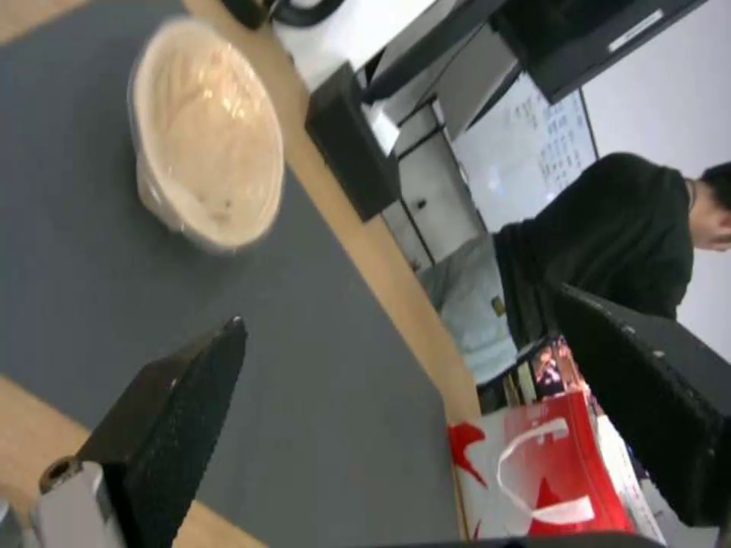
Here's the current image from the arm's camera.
Input: What's the range from the camera to the surface at 179,30, in cm?
Output: 33.6
Input: What's the camera depth reading for the surface at 463,148, in cm?
Output: 288.7
Input: From the camera's viewpoint, is the surface at 36,83 closer in than the surface at 282,79?
Output: yes
Input: Depth-wise, the surface at 392,312 or the surface at 156,262: which comes first?
Output: surface at 156,262
